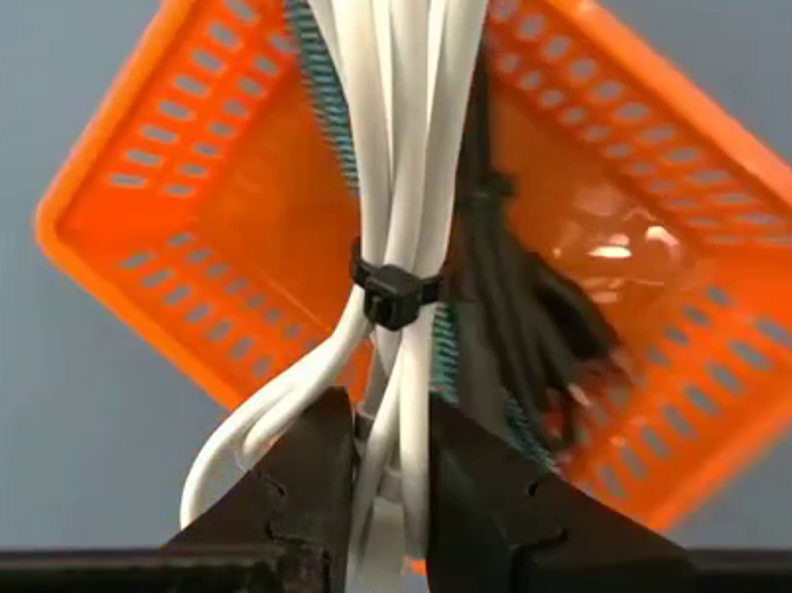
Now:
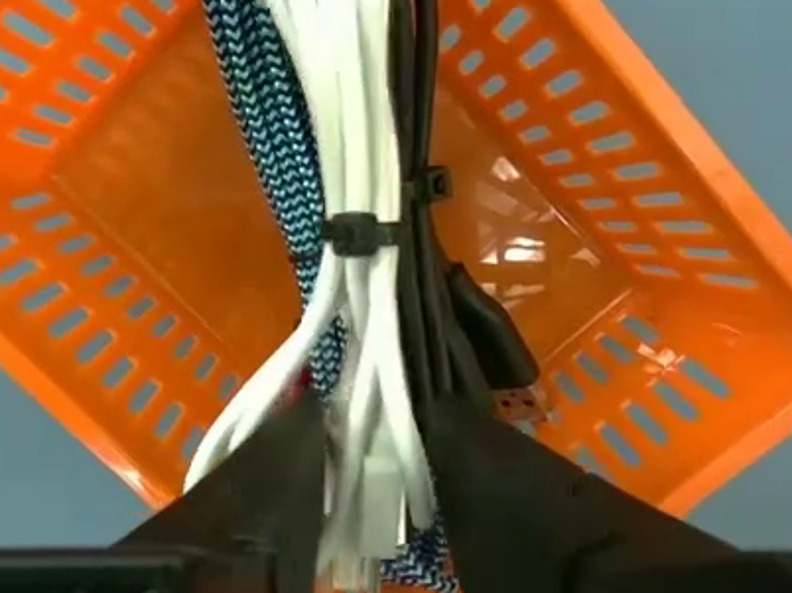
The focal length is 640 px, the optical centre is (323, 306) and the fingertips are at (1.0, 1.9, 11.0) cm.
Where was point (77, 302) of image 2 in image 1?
[225, 316]
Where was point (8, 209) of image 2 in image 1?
[167, 248]
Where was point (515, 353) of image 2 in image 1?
[595, 328]
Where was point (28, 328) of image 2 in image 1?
[193, 337]
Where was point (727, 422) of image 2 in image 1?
[789, 365]
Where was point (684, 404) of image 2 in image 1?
[753, 354]
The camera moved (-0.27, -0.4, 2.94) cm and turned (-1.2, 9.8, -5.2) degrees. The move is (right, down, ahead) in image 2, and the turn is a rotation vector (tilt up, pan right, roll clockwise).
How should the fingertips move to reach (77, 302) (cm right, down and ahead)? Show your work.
Same point in image 1: (225, 316)
Lens distortion: small
Corrected for the turn = (225, 316) rotated by (1.2, -9.8, 5.2) degrees = (109, 288)
Shift in x = 109 - 77 = 32 px
Pixels from centre = 109 - 323 = -214 px
Depth = (focal length * move right - pixels from centre * move ahead) / shift = (640 * (-0.27) - (-214) * 2.94) / 32 = (-172.8 - (-629.16)) / 32 = 456.36 / 32 = 14.3 cm
Right of the camera = (x - centre x) * depth / focal length = (77 - 323) * 14.3 / 640 = -5.5 cm
Down from the camera = (y - centre y) * depth / focal length = (302 - 306) * 14.3 / 640 = -0.1 cm
Offset = (right, down, depth) - fingertips = (-5.5, -0.1, 14.3) - (1.0, 1.9, 11.0) = (-6.5, -2.0, 3.3) cm
Would the fingertips close on that exact spot? no
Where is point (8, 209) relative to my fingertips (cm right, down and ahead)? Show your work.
Same point in image 1: (167, 248)
Lens distortion: small
Corrected for the turn = (167, 248) rotated by (1.2, -9.8, 5.2) degrees = (51, 211)
Shift in x = 51 - 8 = 43 px
Pixels from centre = 51 - 323 = -272 px
Depth = (focal length * move right - pixels from centre * move ahead) / shift = (640 * (-0.27) - (-272) * 2.94) / 43 = (-172.8 - (-799.68)) / 43 = 626.88 / 43 = 14.6 cm
Right of the camera = (x - centre x) * depth / focal length = (8 - 323) * 14.6 / 640 = -7.2 cm
Down from the camera = (y - centre y) * depth / focal length = (209 - 306) * 14.6 / 640 = -2.2 cm
Offset = (right, down, depth) - fingertips = (-7.2, -2.2, 14.6) - (1.0, 1.9, 11.0) = (-8.2, -4.1, 3.6) cm
Would the fingertips close on that exact spot? no
